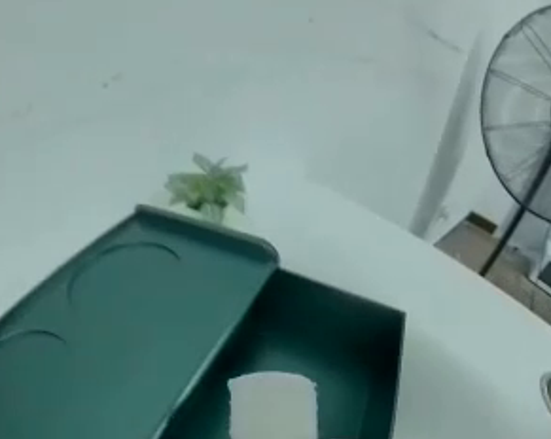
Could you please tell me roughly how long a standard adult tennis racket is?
About 69 centimetres
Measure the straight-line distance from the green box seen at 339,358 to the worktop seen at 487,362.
17.7 centimeters
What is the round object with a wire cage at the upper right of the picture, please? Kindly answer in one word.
Fan
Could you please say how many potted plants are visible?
There is one potted plant.
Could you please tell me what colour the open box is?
Dark green
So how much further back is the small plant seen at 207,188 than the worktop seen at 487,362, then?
Something like 13.1 centimeters.
